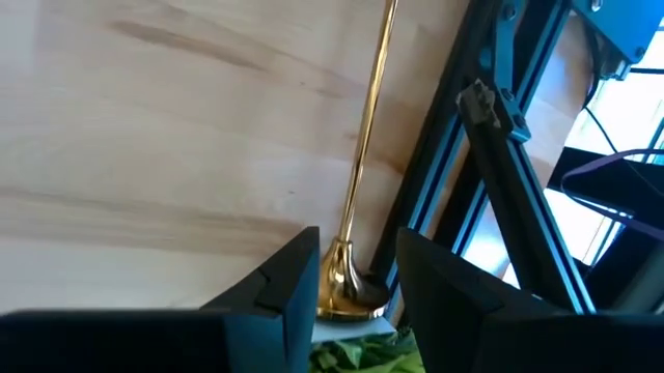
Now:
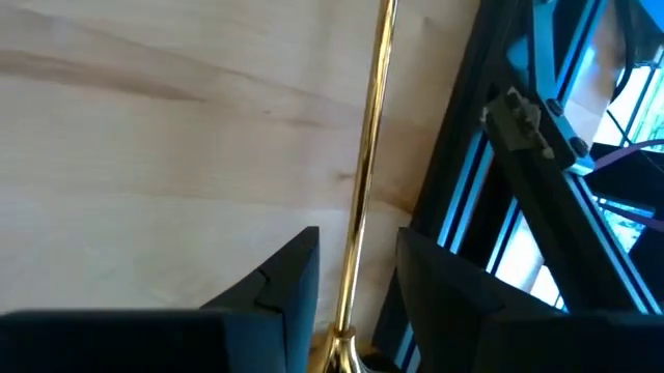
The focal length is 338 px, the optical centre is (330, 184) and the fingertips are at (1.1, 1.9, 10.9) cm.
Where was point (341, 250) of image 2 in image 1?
[345, 190]
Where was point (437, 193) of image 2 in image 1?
[420, 159]
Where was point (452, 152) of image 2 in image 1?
[433, 127]
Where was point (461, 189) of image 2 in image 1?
[439, 158]
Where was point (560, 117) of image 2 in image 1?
[509, 101]
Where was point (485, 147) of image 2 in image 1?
[459, 127]
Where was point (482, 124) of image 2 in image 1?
[457, 106]
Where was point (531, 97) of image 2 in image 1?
[490, 86]
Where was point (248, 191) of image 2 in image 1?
[284, 136]
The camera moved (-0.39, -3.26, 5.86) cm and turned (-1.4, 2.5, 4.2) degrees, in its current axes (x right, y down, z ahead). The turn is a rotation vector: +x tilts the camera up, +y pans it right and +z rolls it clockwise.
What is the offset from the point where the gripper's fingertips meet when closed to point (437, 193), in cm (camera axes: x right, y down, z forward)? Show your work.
Same point in image 1: (420, 159)
Lens distortion: small
Corrected for the turn = (420, 159) rotated by (1.4, -2.5, -4.2) degrees = (402, 145)
Parallax in y = 145 − 193 = -48 px
Pixels from centre = 145 − 184 = -39 px
Depth = (focal length × move down − pixels from centre × move ahead) ÷ parallax = (338 × (-3.26) − (-39) × 5.86) ÷ (-48) = (-1101.88 − (-228.54)) ÷ (-48) = -873.34 ÷ (-48) = 18.2 cm
Right of the camera = (x − centre x) × depth ÷ focal length = (437 − 330) × 18.2 ÷ 338 = 5.8 cm
Down from the camera = (y − centre y) × depth ÷ focal length = (193 − 184) × 18.2 ÷ 338 = 0.5 cm
Offset = (right, down, depth) − fingertips = (5.8, 0.5, 18.2) − (1.1, 1.9, 10.9) = (4.7, -1.4, 7.3) cm
Would the fingertips close on that exact spot? no
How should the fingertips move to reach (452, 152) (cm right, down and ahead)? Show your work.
Same point in image 1: (433, 127)
Lens distortion: small
Corrected for the turn = (433, 127) rotated by (1.4, -2.5, -4.2) degrees = (413, 112)
Parallax in y = 112 − 152 = -40 px
Pixels from centre = 112 − 184 = -72 px
Depth = (focal length × move down − pixels from centre × move ahead) ÷ parallax = (338 × (-3.26) − (-72) × 5.86) ÷ (-40) = (-1101.88 − (-421.92)) ÷ (-40) = -679.96 ÷ (-40) = 17.0 cm
Right of the camera = (x − centre x) × depth ÷ focal length = (452 − 330) × 17.0 ÷ 338 = 6.1 cm
Down from the camera = (y − centre y) × depth ÷ focal length = (152 − 184) × 17.0 ÷ 338 = -1.6 cm
Offset = (right, down, depth) − fingertips = (6.1, -1.6, 17.0) − (1.1, 1.9, 10.9) = (5.0, -3.5, 6.1) cm
Would the fingertips close on that exact spot? no
